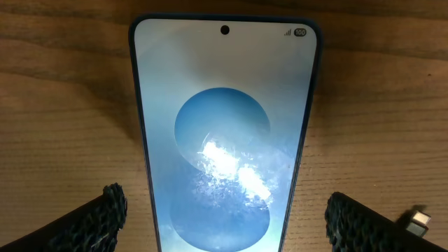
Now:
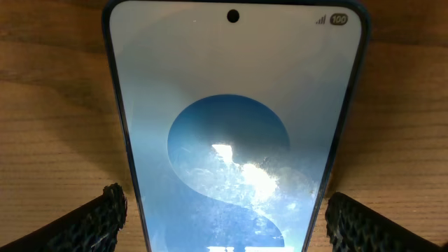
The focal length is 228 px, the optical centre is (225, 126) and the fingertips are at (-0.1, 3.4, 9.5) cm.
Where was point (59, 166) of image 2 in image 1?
[83, 151]
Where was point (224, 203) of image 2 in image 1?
[219, 178]
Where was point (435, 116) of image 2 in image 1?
[380, 105]
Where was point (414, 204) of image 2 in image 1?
[373, 179]
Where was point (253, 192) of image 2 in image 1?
[242, 168]
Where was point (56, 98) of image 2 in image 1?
[85, 93]
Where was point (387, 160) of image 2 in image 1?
[348, 142]
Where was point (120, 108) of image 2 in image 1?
[138, 101]
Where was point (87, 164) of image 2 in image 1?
[107, 149]
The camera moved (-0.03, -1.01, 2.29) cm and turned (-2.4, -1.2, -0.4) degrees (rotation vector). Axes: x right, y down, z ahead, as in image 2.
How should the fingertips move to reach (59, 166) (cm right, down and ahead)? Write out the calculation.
In image 1: (83, 151)
Lens distortion: small
Corrected for the turn = (83, 151) rotated by (2.4, 1.2, 0.4) degrees = (90, 140)
Disparity in x = 90 - 59 = 31 px
Pixels from centre = 90 - 225 = -135 px
Depth = (focal length · move right - pixels from centre · move ahead) / disparity = (228 · (-0.03) - (-135) · 2.29) / 31 = (-6.84 - (-309.15)) / 31 = 302.31 / 31 = 9.8 cm
Right of the camera = (x - centre x) · depth / focal length = (59 - 225) · 9.8 / 228 = -7.1 cm
Down from the camera = (y - centre y) · depth / focal length = (166 - 126) · 9.8 / 228 = 1.7 cm
Offset = (right, down, depth) - fingertips = (-7.1, 1.7, 9.8) - (-0.1, 3.4, 9.5) = (-7.0, -1.7, 0.3) cm
Between the fingers? no
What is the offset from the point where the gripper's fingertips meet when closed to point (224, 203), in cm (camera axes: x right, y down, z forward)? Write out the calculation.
In image 1: (219, 178)
Lens distortion: small
Corrected for the turn = (219, 178) rotated by (2.4, 1.2, 0.4) degrees = (223, 168)
Disparity in y = 168 - 203 = -35 px
Pixels from centre = 168 - 126 = 42 px
Depth = (focal length · move down - pixels from centre · move ahead) / disparity = (228 · (-1.01) - 42 · 2.29) / (-35) = (-230.28 - 96.18) / (-35) = -326.46 / (-35) = 9.3 cm
Right of the camera = (x - centre x) · depth / focal length = (224 - 225) · 9.3 / 228 = 0.0 cm
Down from the camera = (y - centre y) · depth / focal length = (203 - 126) · 9.3 / 228 = 3.1 cm
Offset = (right, down, depth) - fingertips = (0.0, 3.1, 9.3) - (-0.1, 3.4, 9.5) = (0.1, -0.3, -0.2) cm
Between the fingers? yes
